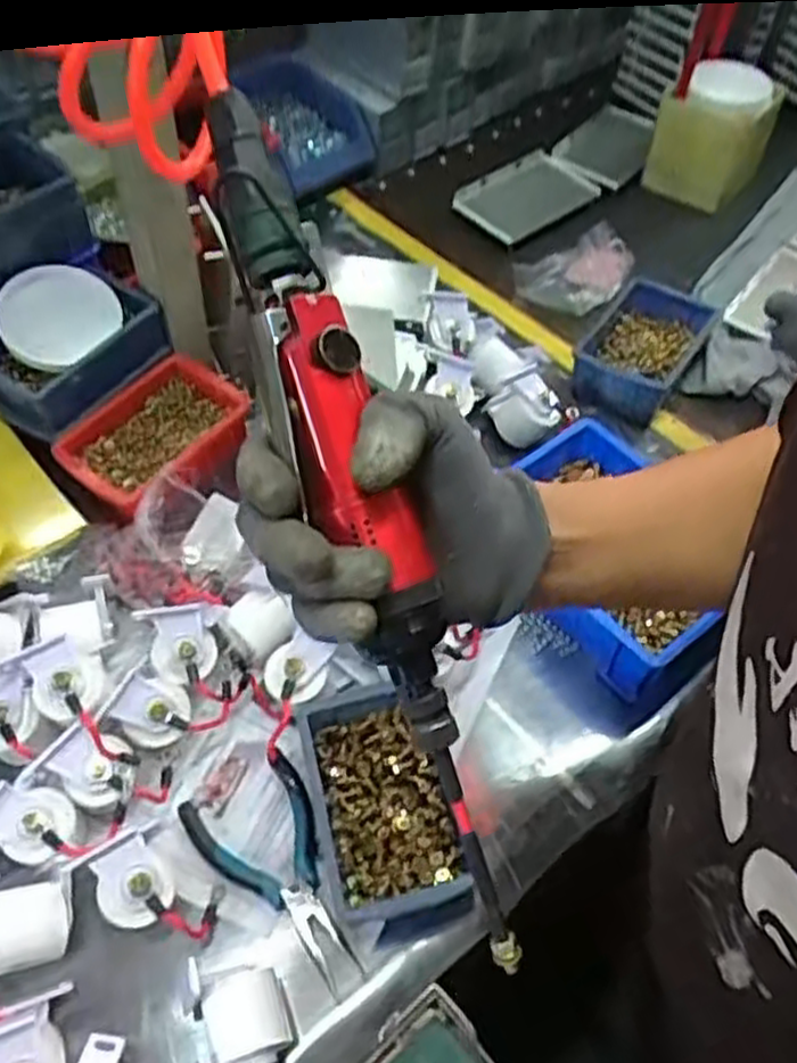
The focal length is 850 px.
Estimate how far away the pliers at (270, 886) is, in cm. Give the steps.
Edges: (275, 748), (338, 1000)
Real span parallel to the image plane ≈ 16.7 cm
Span in the image = √((338 - 275)² + (1000 - 748)²) = 260 px
Distance from the camera = focal length · real span / span in the image = 850 · 16.7 / 260 = 54.6 cm
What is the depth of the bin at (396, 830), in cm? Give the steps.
Edges: (336, 695), (417, 936)
Real span parallel to the image plane ≈ 16.9 cm
Span in the image = √((417 - 336)² + (936 - 695)²) = 254 px
Distance from the camera = focal length · real span / span in the image = 850 · 16.9 / 254 = 56.6 cm
